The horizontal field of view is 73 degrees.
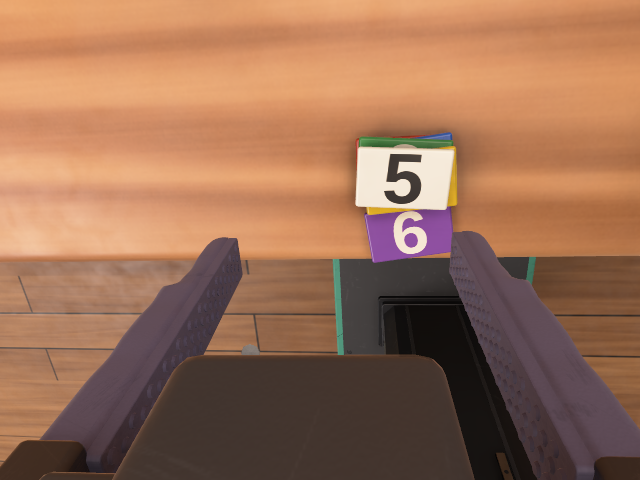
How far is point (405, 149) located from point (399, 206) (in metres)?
0.038

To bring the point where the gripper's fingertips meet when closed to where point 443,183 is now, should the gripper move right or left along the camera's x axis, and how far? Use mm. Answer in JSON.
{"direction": "right", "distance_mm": 70}

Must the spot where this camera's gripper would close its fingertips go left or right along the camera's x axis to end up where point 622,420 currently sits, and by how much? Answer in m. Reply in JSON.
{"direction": "right", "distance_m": 0.045}

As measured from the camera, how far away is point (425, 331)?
0.798 m

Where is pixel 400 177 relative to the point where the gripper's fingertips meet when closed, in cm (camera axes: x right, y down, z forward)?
(4.3, -4.6, 10.9)

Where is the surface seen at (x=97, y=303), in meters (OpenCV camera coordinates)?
(-0.660, 0.188, 1.287)

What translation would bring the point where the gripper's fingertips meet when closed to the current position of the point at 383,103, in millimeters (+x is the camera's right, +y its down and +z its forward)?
(32, -93, 111)

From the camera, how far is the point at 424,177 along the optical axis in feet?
0.905

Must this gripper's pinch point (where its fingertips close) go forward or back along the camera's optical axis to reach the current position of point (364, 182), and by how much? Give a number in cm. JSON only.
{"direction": "forward", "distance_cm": 11.3}

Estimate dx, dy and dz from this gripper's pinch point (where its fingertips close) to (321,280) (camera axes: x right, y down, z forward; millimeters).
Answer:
(-5, 105, 1012)

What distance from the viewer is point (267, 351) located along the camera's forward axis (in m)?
1.294

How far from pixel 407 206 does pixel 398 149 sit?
0.125 feet

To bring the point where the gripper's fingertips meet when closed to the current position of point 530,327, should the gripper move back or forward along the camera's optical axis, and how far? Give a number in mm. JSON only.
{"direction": "back", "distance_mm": 65}

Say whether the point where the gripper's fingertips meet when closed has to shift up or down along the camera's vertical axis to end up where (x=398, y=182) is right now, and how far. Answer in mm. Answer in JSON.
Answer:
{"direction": "up", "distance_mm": 42}

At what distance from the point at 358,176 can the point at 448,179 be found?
0.187 feet

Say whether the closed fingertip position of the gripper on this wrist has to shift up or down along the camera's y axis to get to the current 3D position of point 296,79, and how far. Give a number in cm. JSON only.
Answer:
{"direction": "up", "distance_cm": 10.9}

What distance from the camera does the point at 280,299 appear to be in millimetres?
1217

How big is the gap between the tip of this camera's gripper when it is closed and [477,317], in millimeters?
58

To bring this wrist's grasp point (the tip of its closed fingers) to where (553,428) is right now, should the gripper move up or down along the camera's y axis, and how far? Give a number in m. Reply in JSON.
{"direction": "down", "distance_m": 0.029}

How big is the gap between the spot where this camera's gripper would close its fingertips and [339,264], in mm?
719
